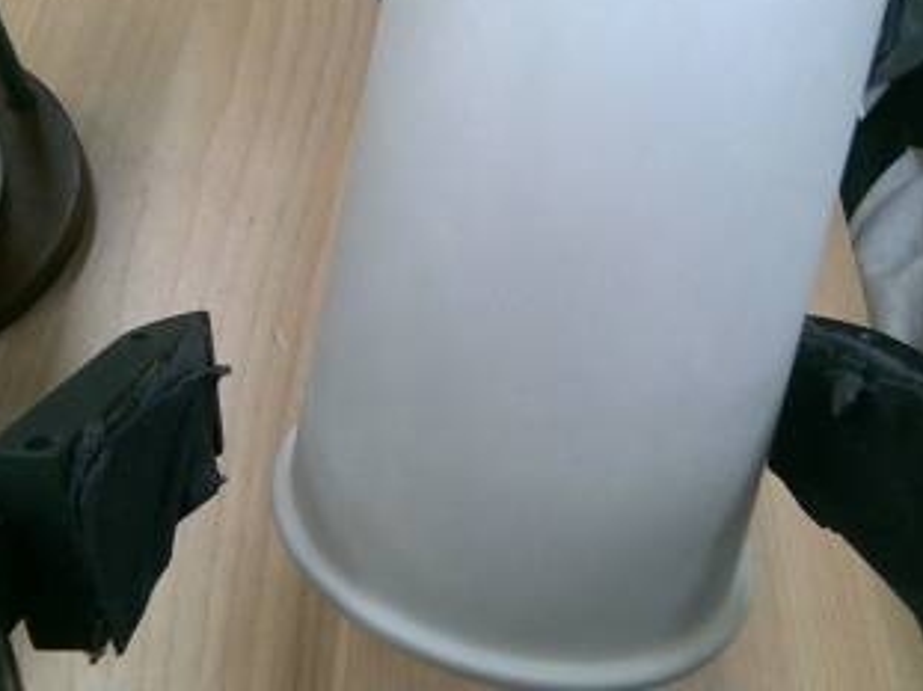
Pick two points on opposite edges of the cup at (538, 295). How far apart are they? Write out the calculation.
Real span: about 5.6 cm
Edges: (337, 250), (795, 353)
Apparent span = sqrt((795 - 337)^2 + (353 - 250)^2) = 469 px
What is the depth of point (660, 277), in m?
0.066
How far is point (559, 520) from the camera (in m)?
0.072
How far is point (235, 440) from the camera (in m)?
0.175
